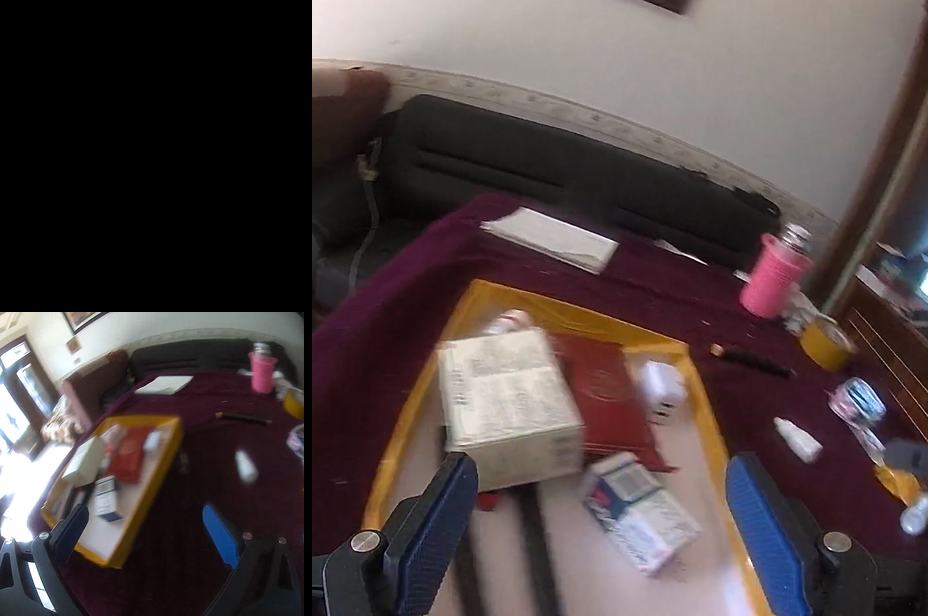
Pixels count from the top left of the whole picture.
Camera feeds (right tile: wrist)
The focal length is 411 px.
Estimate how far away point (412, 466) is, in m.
0.232
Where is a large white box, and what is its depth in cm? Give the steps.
Location: (506, 406)
Endpoints: (444, 421), (572, 397)
Size in pixels = sqrt((572 - 444)^2 + (421 - 397)^2) = 130 px
True size: about 7.5 cm
Distance = focal length * true size / size in pixels = 411 * 7.5 / 130 = 23.7 cm
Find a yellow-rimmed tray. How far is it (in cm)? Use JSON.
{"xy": [712, 430], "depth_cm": 32.0}
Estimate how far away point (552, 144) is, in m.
1.443
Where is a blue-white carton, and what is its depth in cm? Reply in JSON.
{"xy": [643, 512], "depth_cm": 23.1}
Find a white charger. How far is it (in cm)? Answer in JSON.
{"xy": [662, 387], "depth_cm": 34.5}
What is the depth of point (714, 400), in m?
0.435
